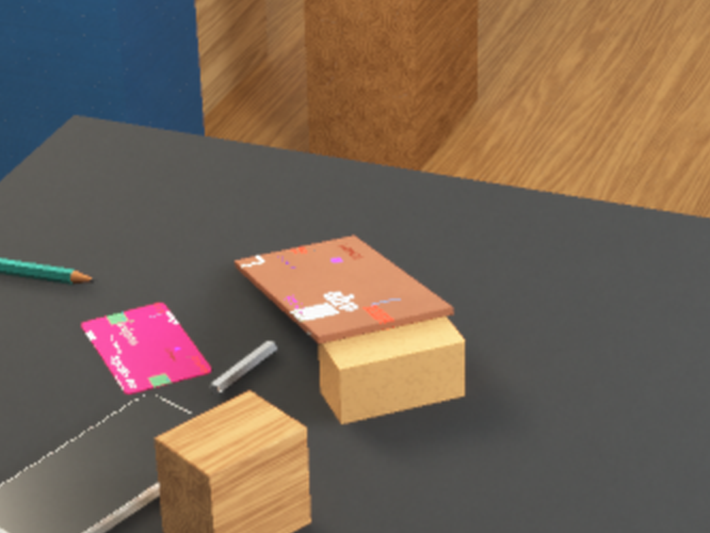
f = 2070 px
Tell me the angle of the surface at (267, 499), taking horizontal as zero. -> 90 degrees
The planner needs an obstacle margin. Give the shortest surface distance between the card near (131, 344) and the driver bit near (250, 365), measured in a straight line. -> 1.3 cm
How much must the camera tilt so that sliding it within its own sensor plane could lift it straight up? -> 31 degrees
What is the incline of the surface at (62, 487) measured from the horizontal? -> 0 degrees
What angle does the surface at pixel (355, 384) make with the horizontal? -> 90 degrees
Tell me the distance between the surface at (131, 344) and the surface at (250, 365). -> 8.0 cm
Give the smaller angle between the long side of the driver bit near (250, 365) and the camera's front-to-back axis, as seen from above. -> 36 degrees
